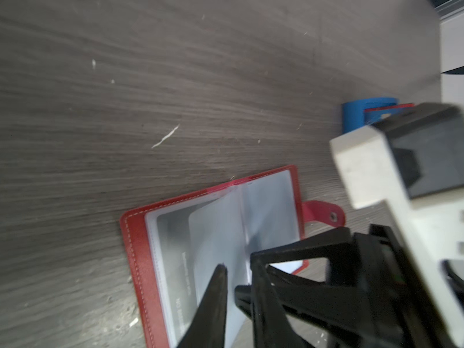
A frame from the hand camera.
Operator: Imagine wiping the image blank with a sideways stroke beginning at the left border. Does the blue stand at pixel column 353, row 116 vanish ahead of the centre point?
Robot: No.
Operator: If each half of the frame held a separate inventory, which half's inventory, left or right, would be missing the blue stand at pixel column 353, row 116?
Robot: Left.
